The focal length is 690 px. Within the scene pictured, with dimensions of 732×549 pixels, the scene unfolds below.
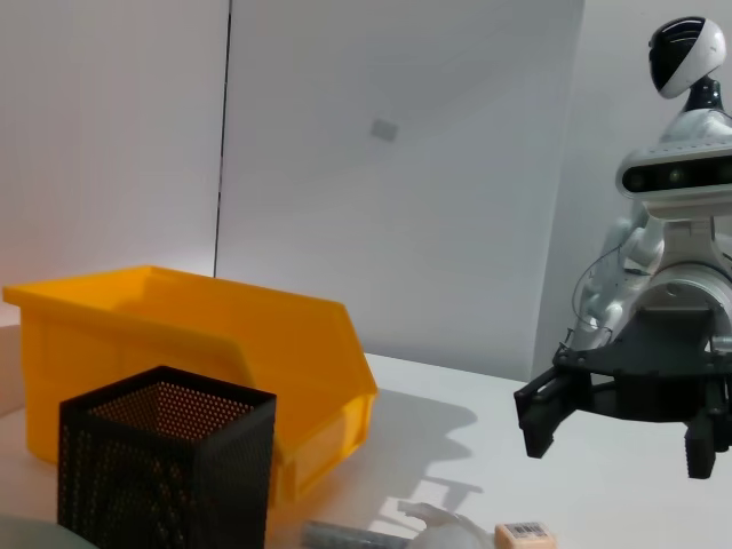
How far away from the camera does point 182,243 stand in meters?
0.796

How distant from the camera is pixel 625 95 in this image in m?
2.418

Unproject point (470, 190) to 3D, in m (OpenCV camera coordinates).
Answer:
(0.129, -0.100, 0.801)

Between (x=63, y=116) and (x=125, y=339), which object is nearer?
(x=125, y=339)

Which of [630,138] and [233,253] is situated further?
[630,138]

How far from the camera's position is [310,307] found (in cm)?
51.8

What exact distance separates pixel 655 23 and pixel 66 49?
227.6 cm

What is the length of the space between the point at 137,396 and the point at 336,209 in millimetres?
511

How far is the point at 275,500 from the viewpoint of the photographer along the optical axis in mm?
395

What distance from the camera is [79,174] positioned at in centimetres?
60.2

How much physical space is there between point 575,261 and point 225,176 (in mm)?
1915

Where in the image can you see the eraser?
[523,533]

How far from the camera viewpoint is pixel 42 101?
546mm

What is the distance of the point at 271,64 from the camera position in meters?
0.831

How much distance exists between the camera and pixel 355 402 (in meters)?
0.485

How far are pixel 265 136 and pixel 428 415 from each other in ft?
1.321

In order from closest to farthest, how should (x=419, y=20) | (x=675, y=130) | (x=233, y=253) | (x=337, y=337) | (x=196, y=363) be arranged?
(x=196, y=363), (x=337, y=337), (x=419, y=20), (x=233, y=253), (x=675, y=130)

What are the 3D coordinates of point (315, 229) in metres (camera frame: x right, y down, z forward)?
(-0.052, -0.059, 0.848)
